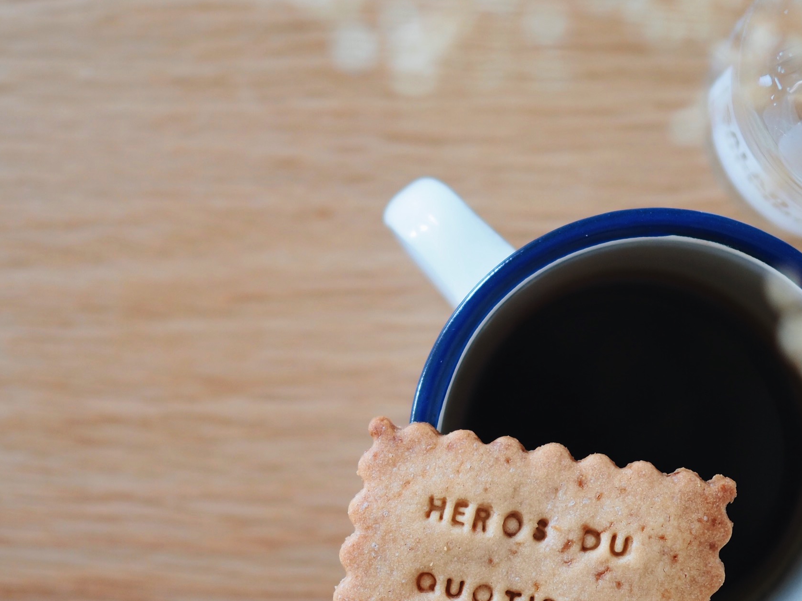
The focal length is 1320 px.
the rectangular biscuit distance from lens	20.6 cm
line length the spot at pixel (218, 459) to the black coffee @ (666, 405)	9.4 cm
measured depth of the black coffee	25.7 cm
